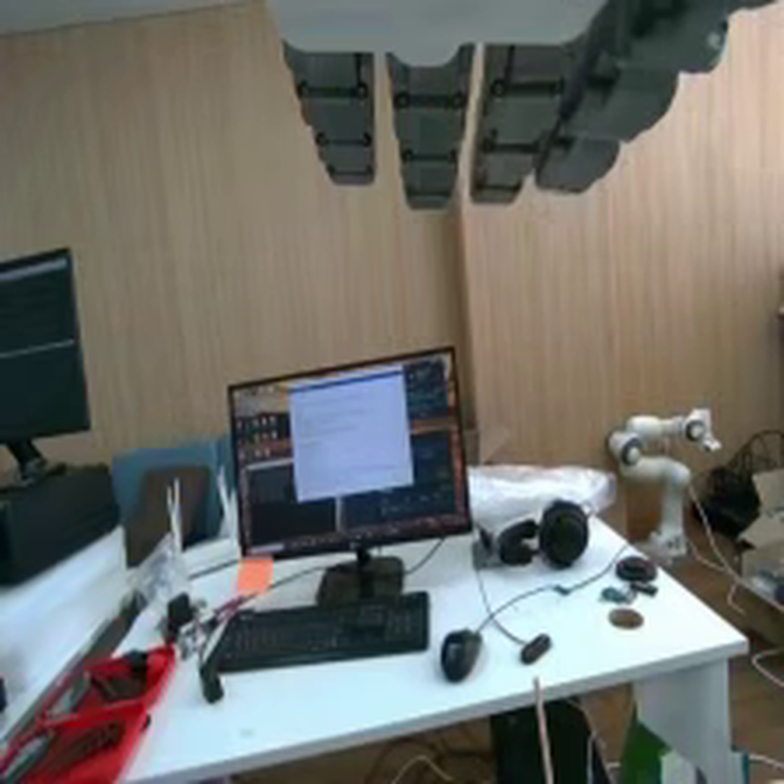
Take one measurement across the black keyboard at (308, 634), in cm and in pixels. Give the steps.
Actual span: about 42.9 cm
Opposite edges: (217, 644), (429, 621)
Span in pixels = sqrt((429 - 217)^2 + (644 - 621)^2) = 213 px
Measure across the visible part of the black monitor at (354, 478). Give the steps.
Actual span: about 51.0 cm
Opposite edges: (239, 490), (462, 467)
Span in pixels = sqrt((462 - 239)^2 + (490 - 467)^2) = 224 px
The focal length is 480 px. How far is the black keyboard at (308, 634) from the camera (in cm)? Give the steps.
Distance from the camera = focal length * actual span / span in pixels = 480 * 42.9 / 213 = 96.7 cm
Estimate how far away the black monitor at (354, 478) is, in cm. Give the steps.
Distance from the camera = focal length * actual span / span in pixels = 480 * 51.0 / 224 = 109.3 cm
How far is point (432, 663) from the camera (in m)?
0.84
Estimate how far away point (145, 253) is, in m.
2.55
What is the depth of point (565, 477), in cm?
119.9
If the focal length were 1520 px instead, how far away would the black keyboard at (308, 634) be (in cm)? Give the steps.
Distance from the camera = focal length * actual span / span in pixels = 1520 * 42.9 / 213 = 306.1 cm
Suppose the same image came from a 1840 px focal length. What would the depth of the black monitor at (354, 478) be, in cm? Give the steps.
Distance from the camera = focal length * actual span / span in pixels = 1840 * 51.0 / 224 = 418.9 cm
